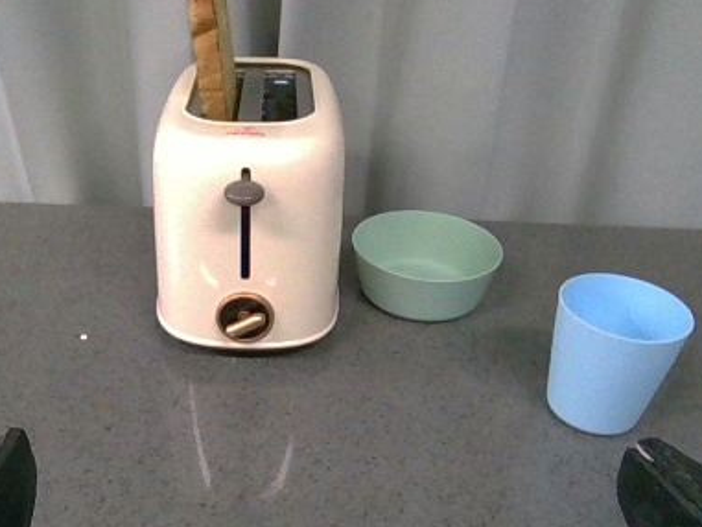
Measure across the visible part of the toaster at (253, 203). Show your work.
Physical size: about 12.3 cm
Edge pixels: (153, 203), (341, 203)
Apparent size = 341 - 153 = 188 px
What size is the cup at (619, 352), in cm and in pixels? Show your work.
Physical size: about 10.3 cm
Edge pixels: (609, 433), (630, 278)
Apparent size = sqrt((630 - 609)^2 + (433 - 278)^2) = 156 px
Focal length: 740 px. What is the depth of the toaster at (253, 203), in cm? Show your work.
Distance = focal length * physical size / apparent size = 740 * 12.3 / 188 = 48.4 cm
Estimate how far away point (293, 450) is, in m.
0.453
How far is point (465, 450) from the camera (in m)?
0.456
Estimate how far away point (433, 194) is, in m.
0.738
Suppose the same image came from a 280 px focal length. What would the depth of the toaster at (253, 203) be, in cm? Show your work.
Distance = focal length * physical size / apparent size = 280 * 12.3 / 188 = 18.3 cm
